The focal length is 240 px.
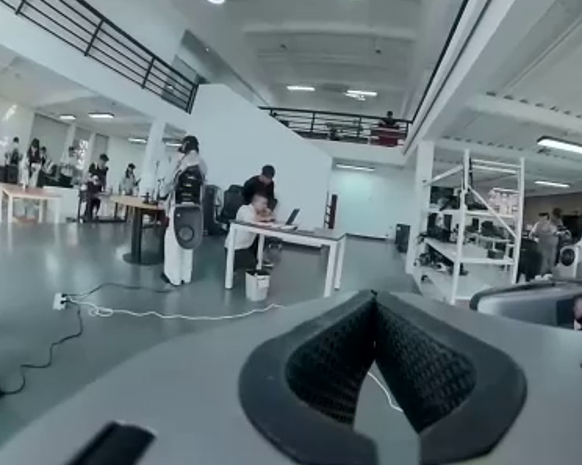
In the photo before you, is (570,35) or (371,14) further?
(371,14)

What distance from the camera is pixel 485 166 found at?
158.2 cm

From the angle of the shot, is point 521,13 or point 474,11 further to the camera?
point 474,11

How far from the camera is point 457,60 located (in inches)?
56.64

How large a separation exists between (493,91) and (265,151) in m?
4.56

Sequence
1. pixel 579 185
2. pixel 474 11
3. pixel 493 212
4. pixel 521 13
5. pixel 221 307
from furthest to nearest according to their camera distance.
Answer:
pixel 579 185 → pixel 221 307 → pixel 493 212 → pixel 474 11 → pixel 521 13

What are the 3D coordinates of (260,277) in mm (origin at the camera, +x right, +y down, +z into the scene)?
(-308, 452, 2492)

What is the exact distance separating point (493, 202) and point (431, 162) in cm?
209.2

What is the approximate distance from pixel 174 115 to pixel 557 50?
283.25 inches

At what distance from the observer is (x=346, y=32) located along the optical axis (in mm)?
5087

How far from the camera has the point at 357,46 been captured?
557.3cm

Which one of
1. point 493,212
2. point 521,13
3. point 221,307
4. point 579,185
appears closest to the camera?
point 521,13

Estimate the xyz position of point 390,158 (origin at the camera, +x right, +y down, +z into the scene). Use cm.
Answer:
(251.4, -187.7, 552.1)

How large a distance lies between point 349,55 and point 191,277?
24.719 ft

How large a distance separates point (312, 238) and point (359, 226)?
3977 mm

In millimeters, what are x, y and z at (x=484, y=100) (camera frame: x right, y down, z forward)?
(2163, -1476, 1812)

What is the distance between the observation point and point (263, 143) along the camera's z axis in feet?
17.14

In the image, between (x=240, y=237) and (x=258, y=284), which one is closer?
(x=258, y=284)

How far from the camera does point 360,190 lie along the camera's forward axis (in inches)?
236.43

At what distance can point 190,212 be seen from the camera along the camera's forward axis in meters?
2.56

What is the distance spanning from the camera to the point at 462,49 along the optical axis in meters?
1.29

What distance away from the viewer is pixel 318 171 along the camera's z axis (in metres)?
4.96

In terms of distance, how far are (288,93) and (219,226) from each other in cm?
703.9
